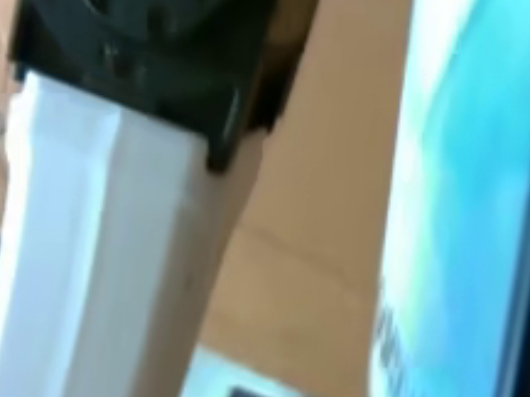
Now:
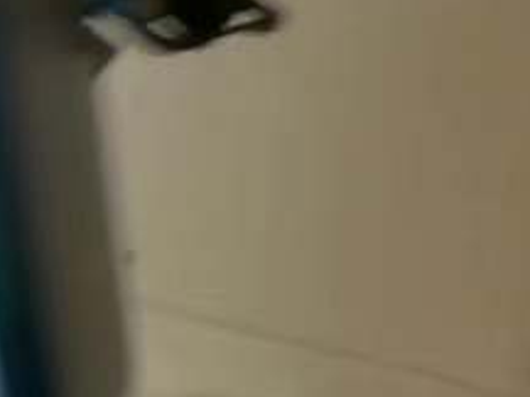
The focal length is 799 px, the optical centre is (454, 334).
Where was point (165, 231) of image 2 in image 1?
[286, 161]
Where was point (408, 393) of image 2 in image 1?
hidden
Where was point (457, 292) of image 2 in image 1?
out of view
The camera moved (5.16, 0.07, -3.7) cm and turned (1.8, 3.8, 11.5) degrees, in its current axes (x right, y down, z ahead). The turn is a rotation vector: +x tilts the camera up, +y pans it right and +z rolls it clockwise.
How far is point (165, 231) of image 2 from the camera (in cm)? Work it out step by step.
Match in image 1: (286, 161)
Lens distortion: small
With the camera's turn undone = (286, 161) rotated by (-1.8, -3.8, -11.5) degrees = (202, 227)
Disparity in x = 202 - 165 = 37 px
Pixels from centre = 202 - 454 = -252 px
Depth = (focal length * move right - pixels from centre * move ahead) / disparity = (799 * 5.16 - (-252) * (-3.7)) / 37 = (4122.84 - 932.4) / 37 = 3190.44 / 37 = 86.2 cm
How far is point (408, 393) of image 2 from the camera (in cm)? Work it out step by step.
Match in image 1: hidden, so can't triangulate
Depth by eye ~ 94.9 cm
